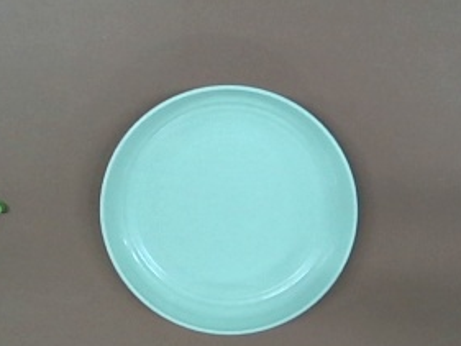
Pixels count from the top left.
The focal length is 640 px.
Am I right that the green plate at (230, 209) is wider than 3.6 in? yes
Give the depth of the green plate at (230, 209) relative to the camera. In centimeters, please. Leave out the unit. 51.2
